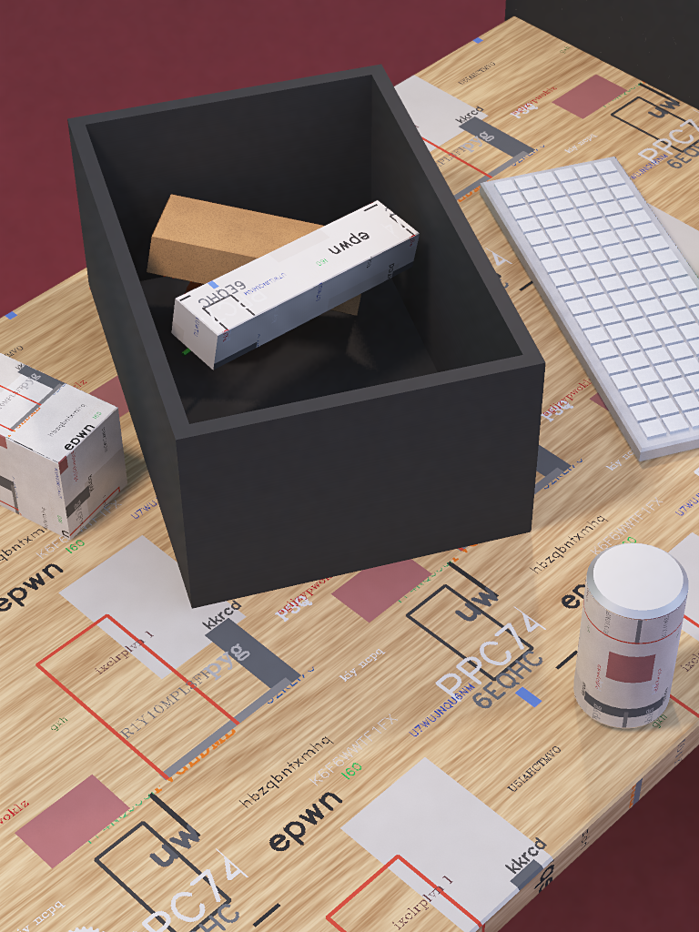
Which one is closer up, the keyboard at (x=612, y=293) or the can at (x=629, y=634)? The can
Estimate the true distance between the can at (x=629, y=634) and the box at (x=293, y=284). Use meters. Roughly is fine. Roughly 0.4 meters
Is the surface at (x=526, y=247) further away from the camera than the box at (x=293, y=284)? Yes
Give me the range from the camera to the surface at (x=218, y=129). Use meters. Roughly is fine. Roughly 1.6 meters
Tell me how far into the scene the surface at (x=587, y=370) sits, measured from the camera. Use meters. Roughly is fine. Roughly 1.6 meters
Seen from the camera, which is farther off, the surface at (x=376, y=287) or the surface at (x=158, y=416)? The surface at (x=376, y=287)
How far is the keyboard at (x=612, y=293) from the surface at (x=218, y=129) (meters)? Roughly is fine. Roughly 0.4 meters
